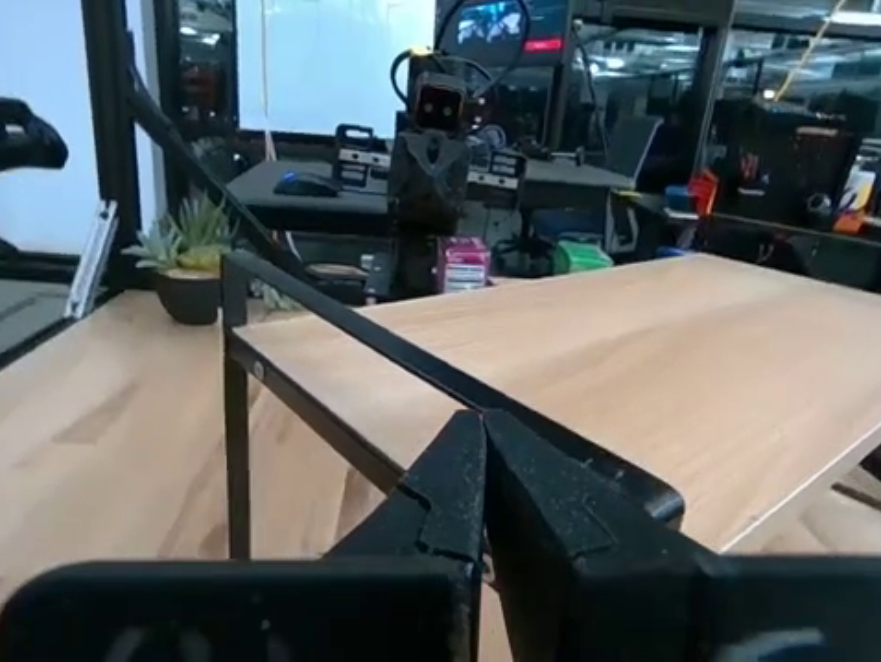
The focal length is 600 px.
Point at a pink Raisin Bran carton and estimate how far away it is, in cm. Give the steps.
Position in the image: (465, 257)
Edges: (437, 264), (489, 264)
Size in the image = 489 − 437 = 52 px
Actual size ≈ 4.8 cm
Distance = focal length × actual size / size in the image = 600 × 4.8 / 52 = 55.4 cm
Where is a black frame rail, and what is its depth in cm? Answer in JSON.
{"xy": [367, 331], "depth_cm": 17.1}
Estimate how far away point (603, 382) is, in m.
0.23
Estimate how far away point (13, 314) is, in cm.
63.7
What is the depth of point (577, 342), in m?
0.27
